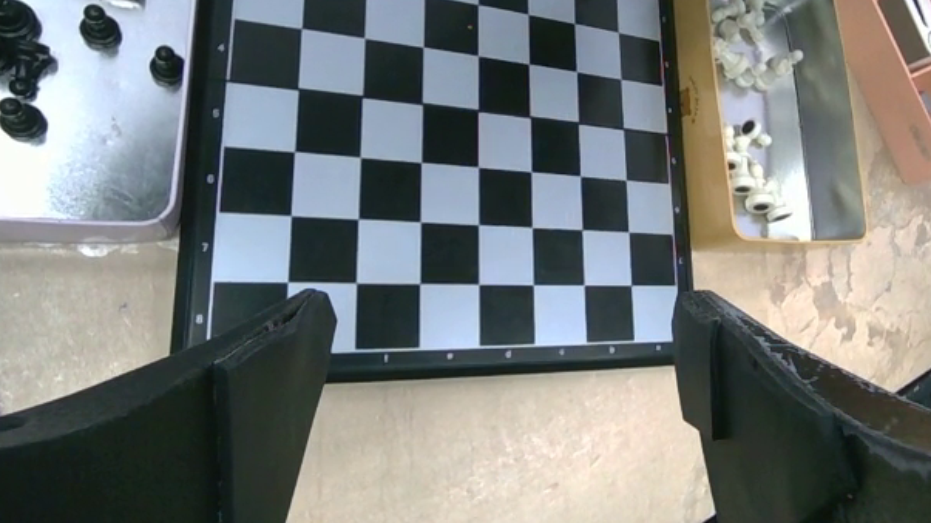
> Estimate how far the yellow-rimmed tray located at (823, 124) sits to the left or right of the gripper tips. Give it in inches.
8.2 inches right
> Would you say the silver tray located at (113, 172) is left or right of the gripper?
left
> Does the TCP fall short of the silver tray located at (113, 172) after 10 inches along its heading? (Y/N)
N
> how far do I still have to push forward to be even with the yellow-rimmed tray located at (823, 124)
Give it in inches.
11.0 inches
